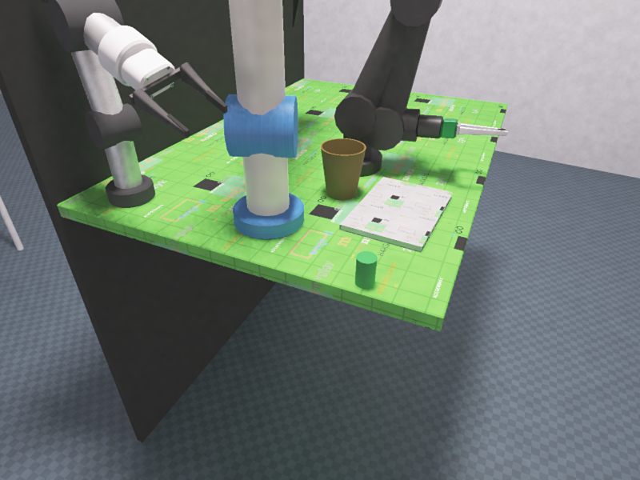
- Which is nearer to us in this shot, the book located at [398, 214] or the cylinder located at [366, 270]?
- Should be the cylinder.
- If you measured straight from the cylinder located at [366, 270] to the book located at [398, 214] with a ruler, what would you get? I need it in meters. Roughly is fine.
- I get 0.22 m.
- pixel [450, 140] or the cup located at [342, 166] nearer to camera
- The cup located at [342, 166], by the look of it.
